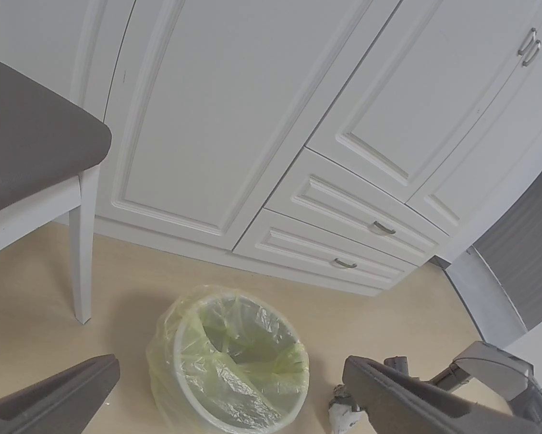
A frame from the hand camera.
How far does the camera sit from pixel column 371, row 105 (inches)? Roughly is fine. 20
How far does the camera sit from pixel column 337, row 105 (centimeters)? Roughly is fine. 49
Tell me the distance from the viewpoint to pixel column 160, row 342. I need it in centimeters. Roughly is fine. 29
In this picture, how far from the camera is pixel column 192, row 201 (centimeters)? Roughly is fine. 57
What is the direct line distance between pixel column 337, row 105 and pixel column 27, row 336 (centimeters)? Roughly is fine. 79
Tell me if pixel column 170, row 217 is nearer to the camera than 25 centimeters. no
